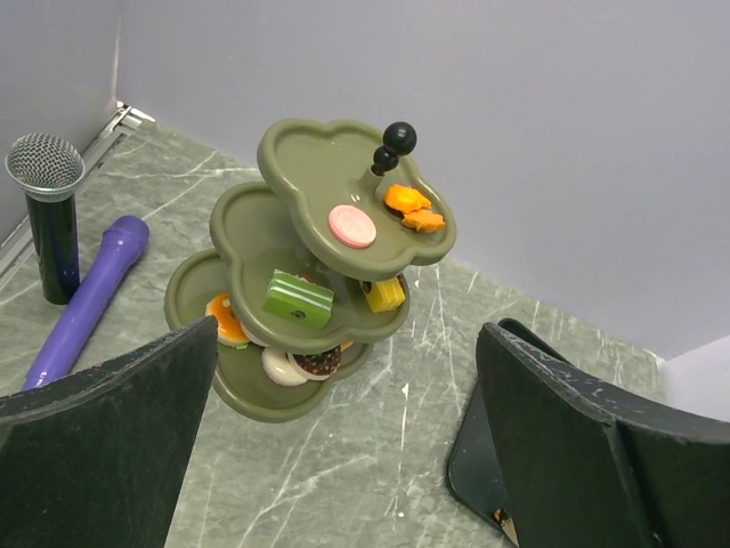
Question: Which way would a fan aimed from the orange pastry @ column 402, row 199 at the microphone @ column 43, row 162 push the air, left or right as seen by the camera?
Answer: left

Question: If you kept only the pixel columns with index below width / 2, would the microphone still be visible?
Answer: yes

